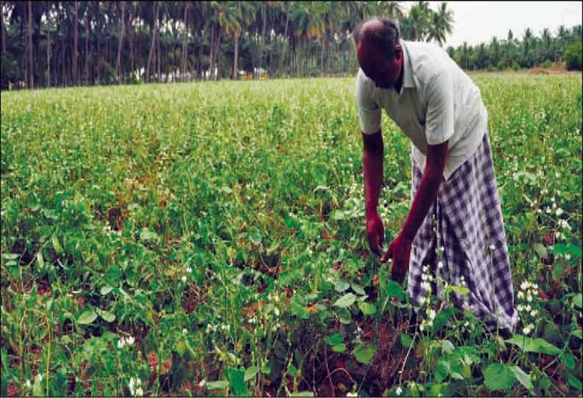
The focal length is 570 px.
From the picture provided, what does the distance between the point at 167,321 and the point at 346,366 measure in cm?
85

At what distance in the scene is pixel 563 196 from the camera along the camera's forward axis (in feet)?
12.6

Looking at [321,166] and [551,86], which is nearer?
[321,166]

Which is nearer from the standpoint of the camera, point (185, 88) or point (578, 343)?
point (578, 343)

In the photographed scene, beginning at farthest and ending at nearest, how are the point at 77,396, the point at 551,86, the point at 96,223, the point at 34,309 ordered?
the point at 551,86 → the point at 96,223 → the point at 34,309 → the point at 77,396

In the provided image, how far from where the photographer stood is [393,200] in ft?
15.4

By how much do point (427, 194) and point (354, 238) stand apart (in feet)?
3.97

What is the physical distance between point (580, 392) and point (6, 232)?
3771 mm

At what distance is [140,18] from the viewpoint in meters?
48.2

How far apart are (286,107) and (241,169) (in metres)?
4.64

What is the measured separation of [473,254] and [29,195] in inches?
138

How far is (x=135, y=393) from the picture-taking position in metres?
2.03

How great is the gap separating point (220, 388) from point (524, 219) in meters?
2.23

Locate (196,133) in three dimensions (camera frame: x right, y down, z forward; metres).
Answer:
(-1.21, -0.83, 7.20)

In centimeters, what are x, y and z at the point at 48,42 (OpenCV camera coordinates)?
(-1733, -1116, 4034)

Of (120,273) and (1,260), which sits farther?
(1,260)

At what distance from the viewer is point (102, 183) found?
4.97 metres

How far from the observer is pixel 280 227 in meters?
4.08

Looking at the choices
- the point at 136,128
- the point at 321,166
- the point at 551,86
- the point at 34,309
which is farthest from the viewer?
the point at 551,86

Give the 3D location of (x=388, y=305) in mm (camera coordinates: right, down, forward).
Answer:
(487, 539, 2859)

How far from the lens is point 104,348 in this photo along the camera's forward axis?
2.24m

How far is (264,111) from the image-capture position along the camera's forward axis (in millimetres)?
9359

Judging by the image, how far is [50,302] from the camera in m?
2.62
